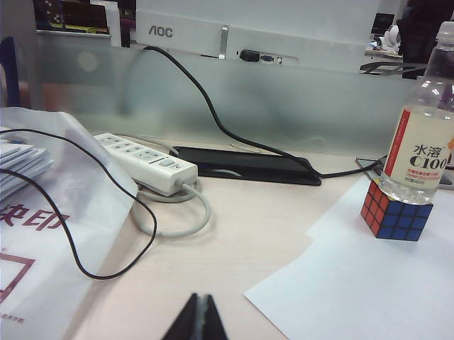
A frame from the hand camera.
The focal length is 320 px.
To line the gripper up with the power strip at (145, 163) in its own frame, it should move 11.4 cm to the left and 12.6 cm down.
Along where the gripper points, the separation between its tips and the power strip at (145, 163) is 32.6 cm.
